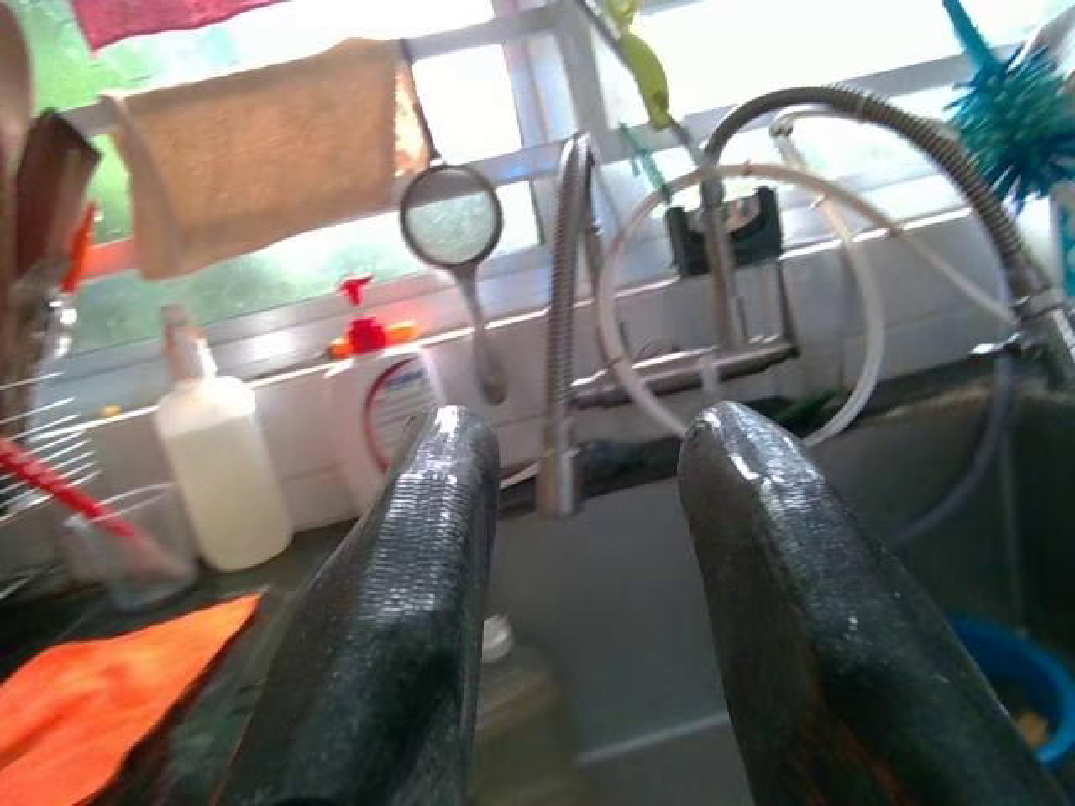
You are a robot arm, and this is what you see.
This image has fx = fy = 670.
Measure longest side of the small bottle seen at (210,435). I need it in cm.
19.8cm
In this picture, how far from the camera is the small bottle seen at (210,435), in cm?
48.8cm
